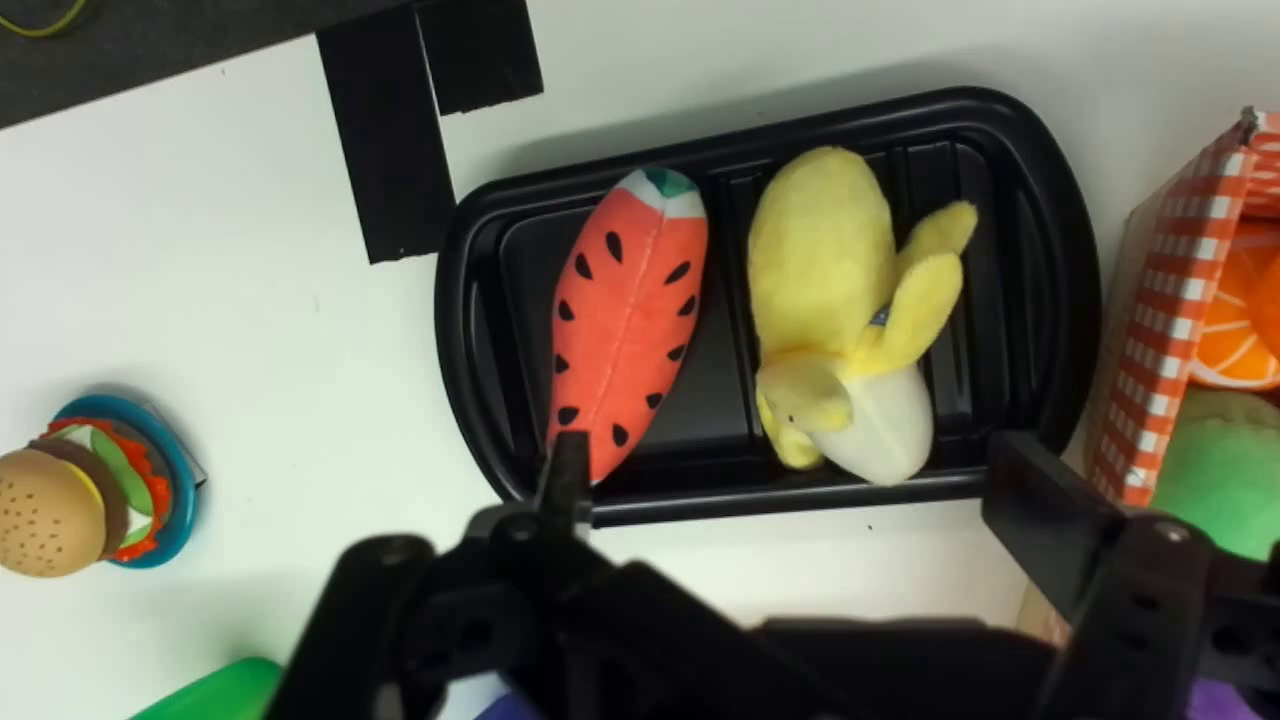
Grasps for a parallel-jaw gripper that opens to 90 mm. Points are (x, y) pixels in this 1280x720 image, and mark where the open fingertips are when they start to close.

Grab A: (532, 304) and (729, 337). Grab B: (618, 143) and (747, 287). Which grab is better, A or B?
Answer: A

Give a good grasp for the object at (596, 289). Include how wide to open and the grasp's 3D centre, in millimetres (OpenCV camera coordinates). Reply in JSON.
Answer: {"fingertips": [[541, 291], [709, 355]], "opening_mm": 74, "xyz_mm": [-8, -16, 298]}

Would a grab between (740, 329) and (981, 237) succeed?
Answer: Yes

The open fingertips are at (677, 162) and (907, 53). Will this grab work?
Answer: No

